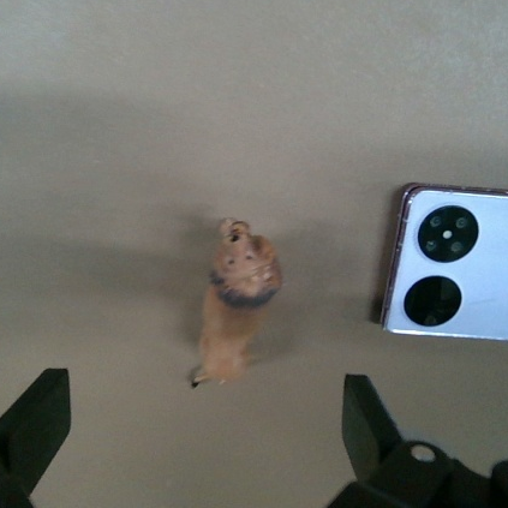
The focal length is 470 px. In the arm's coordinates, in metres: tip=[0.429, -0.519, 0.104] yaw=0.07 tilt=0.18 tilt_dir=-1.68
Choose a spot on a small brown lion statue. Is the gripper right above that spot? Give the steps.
Small brown lion statue: pixel (239, 304)
Where the gripper would land: (219, 321)
Error right in the image ≈ 0.010 m
Error up in the image ≈ 0.018 m
Image right, in the arm's axes = (cos(yaw), sin(yaw)) = (cos(0.07), sin(0.07)) = (0.998, 0.070)
Image up, in the arm's axes = (-sin(yaw), cos(yaw)) = (-0.070, 0.998)
Move = error right × image right + error up × image up = 0.010 × (0.998, 0.070) + 0.018 × (-0.070, 0.998) = (0.009, 0.019) m
New position = tip + move = (0.429, -0.519) + (0.009, 0.019) = (0.438, -0.500) m
Length of the move = √(0.009² + 0.019²) = 0.021 m
Lined up (within 0.02 m)? 0.021 ≥ 0.02, so no
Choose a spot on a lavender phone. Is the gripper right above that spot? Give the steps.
Lavender phone: pixel (466, 262)
Where the gripper would land: (219, 321)
Error right in the image ≈ 0.129 m
Error up in the image ≈ 0.017 m
Image right, in the arm's axes = (cos(yaw), sin(yaw)) = (cos(0.07), sin(0.07)) = (0.998, 0.070)
Image up, in the arm's axes = (-sin(yaw), cos(yaw)) = (-0.070, 0.998)
Move = error right × image right + error up × image up = 0.129 × (0.998, 0.070) + 0.017 × (-0.070, 0.998) = (0.128, 0.026) m
New position = tip + move = (0.429, -0.519) + (0.128, 0.026) = (0.557, -0.493) m
Length of the move = √(0.128² + 0.026²) = 0.131 m
Lined up (within 0.02 m)? 0.131 ≥ 0.02, so no
